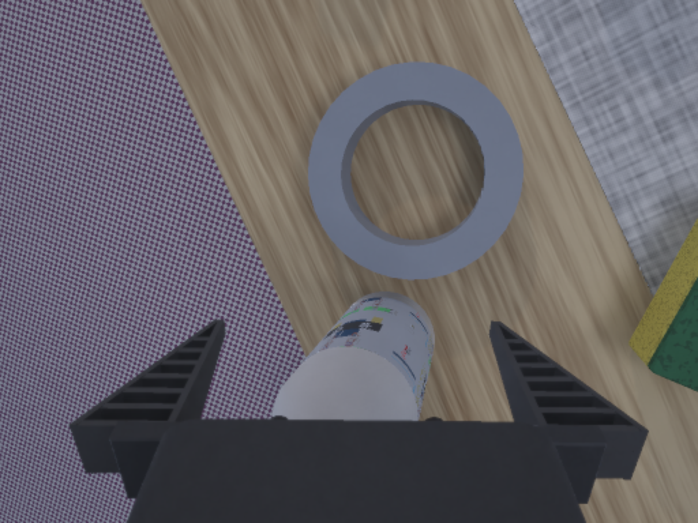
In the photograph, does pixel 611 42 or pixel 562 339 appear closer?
pixel 611 42

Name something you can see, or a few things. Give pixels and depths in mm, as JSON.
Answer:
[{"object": "bottle", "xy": [364, 365], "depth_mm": 207}]

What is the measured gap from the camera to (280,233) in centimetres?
33.0

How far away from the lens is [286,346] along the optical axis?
1.25 metres

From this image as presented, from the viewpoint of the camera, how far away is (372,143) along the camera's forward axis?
1.008 feet

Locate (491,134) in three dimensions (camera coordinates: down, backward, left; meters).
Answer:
(-0.064, -0.269, -0.072)

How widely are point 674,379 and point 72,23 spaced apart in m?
1.39

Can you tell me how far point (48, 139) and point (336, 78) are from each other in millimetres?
1240

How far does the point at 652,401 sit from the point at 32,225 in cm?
144.0

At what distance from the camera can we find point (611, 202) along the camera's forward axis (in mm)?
283

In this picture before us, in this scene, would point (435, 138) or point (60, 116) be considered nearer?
point (435, 138)

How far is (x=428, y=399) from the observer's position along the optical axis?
32.7 cm

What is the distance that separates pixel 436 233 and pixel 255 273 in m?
0.97

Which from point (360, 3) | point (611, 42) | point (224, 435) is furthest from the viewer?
point (360, 3)

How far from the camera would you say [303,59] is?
30.8cm

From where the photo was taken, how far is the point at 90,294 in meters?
1.35

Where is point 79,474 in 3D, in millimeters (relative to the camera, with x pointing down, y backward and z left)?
(580, -1458, 732)

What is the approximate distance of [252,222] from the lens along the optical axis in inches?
13.08
